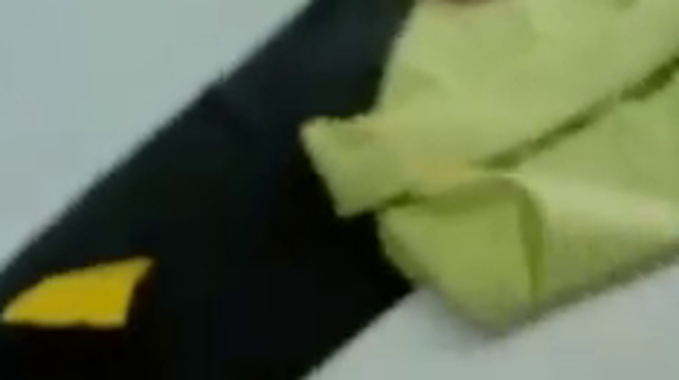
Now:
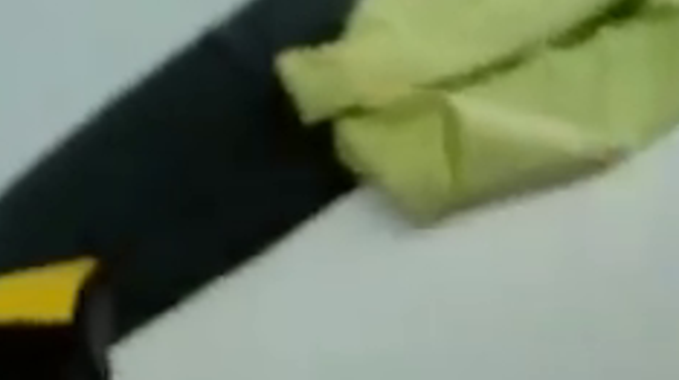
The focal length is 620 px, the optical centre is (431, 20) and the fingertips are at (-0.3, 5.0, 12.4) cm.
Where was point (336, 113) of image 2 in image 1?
[380, 203]
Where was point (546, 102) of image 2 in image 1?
[625, 171]
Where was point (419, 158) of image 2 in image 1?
[488, 256]
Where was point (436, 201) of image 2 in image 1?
[512, 309]
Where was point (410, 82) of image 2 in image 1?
[468, 159]
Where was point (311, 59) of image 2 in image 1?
[344, 132]
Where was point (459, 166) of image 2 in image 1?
[540, 267]
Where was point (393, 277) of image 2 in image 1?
out of view
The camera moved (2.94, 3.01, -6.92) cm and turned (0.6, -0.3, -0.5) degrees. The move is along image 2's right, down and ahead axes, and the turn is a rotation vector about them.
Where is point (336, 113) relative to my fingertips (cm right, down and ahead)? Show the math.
In image 1: (380, 203)
Lens distortion: small
With the camera's turn undone = (380, 203) rotated by (-0.6, 0.3, 0.5) degrees = (381, 210)
Parallax in y = 210 − 113 = 97 px
Pixels from centre = 210 − 20 = 190 px
Depth = (focal length × move down − pixels from centre × move ahead) ÷ parallax = (620 × 3.01 − 190 × (-6.92)) ÷ 97 = (1866.2 − (-1314.8)) ÷ 97 = 3181 ÷ 97 = 32.8 cm
Right of the camera = (x − centre x) × depth ÷ focal length = (336 − 431) × 32.8 ÷ 620 = -5.0 cm
Down from the camera = (y − centre y) × depth ÷ focal length = (113 − 20) × 32.8 ÷ 620 = 4.9 cm
From the fingertips = (right, down, depth) − fingertips = (-5.0, 4.9, 32.8) − (-0.3, 5.0, 12.4) = (-4.7, -0.1, 20.4) cm
Between the fingers? no
